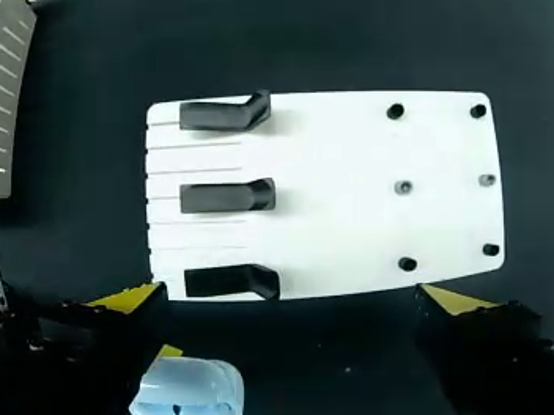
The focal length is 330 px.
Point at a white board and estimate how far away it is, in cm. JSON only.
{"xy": [339, 228], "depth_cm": 24.5}
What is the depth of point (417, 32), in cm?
27.6
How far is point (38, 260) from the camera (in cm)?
24.3
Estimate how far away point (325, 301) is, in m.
0.245
